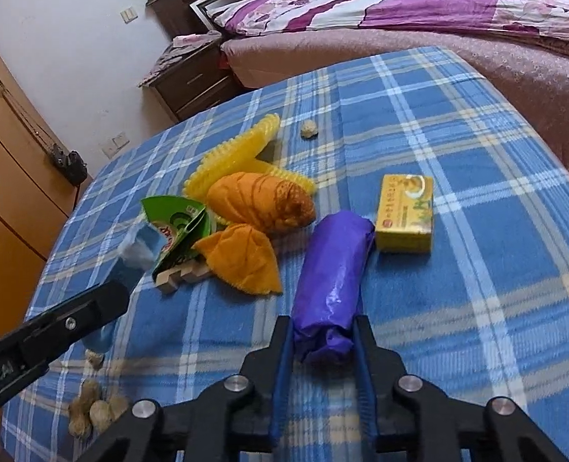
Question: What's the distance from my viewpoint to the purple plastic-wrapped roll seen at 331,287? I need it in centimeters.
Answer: 11.7 cm

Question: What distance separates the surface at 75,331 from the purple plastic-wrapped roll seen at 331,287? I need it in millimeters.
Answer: 117 mm

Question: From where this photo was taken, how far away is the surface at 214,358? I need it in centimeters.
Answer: 15.2 cm

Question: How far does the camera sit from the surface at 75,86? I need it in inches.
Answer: 56.0 in

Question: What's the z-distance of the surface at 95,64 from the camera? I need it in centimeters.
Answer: 142.6 cm

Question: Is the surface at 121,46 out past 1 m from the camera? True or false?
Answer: True

